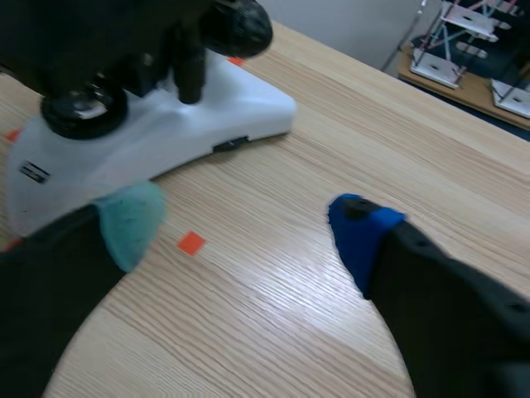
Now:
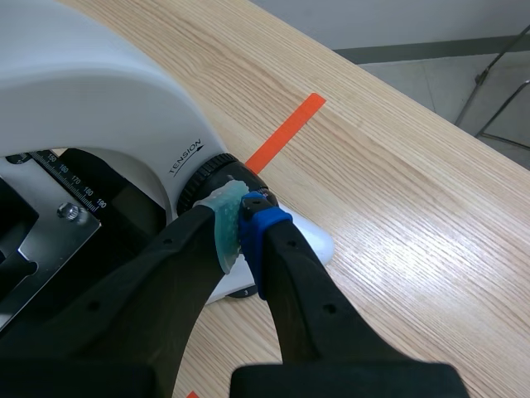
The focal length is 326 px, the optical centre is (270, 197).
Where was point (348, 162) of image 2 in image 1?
[291, 77]
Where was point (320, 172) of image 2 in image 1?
[271, 82]
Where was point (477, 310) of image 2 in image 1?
[403, 159]
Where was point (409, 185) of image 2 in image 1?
[338, 90]
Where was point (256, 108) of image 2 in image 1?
hidden
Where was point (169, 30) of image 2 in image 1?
out of view
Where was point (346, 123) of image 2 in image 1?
[284, 54]
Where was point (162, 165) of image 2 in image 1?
out of view
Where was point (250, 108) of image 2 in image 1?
hidden
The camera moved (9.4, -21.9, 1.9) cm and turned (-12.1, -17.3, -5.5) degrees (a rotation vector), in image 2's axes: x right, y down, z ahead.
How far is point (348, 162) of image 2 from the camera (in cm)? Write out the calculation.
In image 1: (291, 77)
Lens distortion: small
Corrected for the turn = (291, 77) rotated by (12.1, 17.3, 5.5) degrees = (422, -15)
Parallax in y = -15 - 162 = -177 px
Pixels from centre = -15 - 197 = -212 px
Depth = (focal length * move down - pixels from centre * move ahead) / parallax = (326 * (-21.9) - (-212) * 1.9) / (-177) = (-7139.4 - (-402.8)) / (-177) = -6736.6 / (-177) = 38.1 cm
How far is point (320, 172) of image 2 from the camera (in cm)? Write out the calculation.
In image 1: (271, 82)
Lens distortion: small
Corrected for the turn = (271, 82) rotated by (12.1, 17.3, 5.5) degrees = (396, -7)
Parallax in y = -7 - 172 = -179 px
Pixels from centre = -7 - 197 = -204 px
Depth = (focal length * move down - pixels from centre * move ahead) / parallax = (326 * (-21.9) - (-204) * 1.9) / (-179) = (-7139.4 - (-387.6)) / (-179) = -6751.8 / (-179) = 37.7 cm
